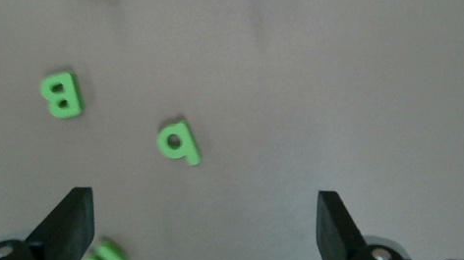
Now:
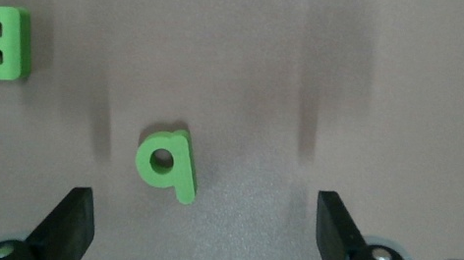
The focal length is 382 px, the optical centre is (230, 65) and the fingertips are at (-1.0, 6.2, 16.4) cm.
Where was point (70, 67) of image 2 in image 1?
[106, 99]
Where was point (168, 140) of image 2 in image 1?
[175, 128]
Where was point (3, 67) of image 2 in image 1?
[69, 109]
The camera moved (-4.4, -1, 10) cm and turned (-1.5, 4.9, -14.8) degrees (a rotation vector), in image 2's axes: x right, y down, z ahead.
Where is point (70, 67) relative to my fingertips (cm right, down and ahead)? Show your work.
Match in image 1: (106, 99)
Lens distortion: small
Corrected for the turn = (106, 99) rotated by (1.5, -4.9, 14.8) degrees = (66, 52)
Shift in y = 52 - 67 = -15 px
Pixels from centre = 52 - 65 = -13 px
Depth = (focal length · move down - pixels from centre · move ahead) / shift = (382 · (-1) - (-13) · 10) / (-15) = (-382 - (-130)) / (-15) = -252 / (-15) = 16.8 cm
Right of the camera = (x - centre x) · depth / focal length = (70 - 230) · 16.8 / 382 = -7.0 cm
Down from the camera = (y - centre y) · depth / focal length = (67 - 65) · 16.8 / 382 = 0.1 cm
Offset = (right, down, depth) - fingertips = (-7.0, 0.1, 16.8) - (-1.0, 6.2, 16.4) = (-6.0, -6.1, 0.4) cm
Between the fingers? no
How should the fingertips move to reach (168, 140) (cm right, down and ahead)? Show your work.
Match in image 1: (175, 128)
Lens distortion: small
Corrected for the turn = (175, 128) rotated by (1.5, -4.9, 14.8) degrees = (128, 98)
Shift in y = 98 - 140 = -42 px
Pixels from centre = 98 - 65 = 33 px
Depth = (focal length · move down - pixels from centre · move ahead) / shift = (382 · (-1) - 33 · 10) / (-42) = (-382 - 330) / (-42) = -712 / (-42) = 17.0 cm
Right of the camera = (x - centre x) · depth / focal length = (168 - 230) · 17.0 / 382 = -2.8 cm
Down from the camera = (y - centre y) · depth / focal length = (140 - 65) · 17.0 / 382 = 3.3 cm
Offset = (right, down, depth) - fingertips = (-2.8, 3.3, 17.0) - (-1.0, 6.2, 16.4) = (-1.8, -2.9, 0.6) cm
Between the fingers? no
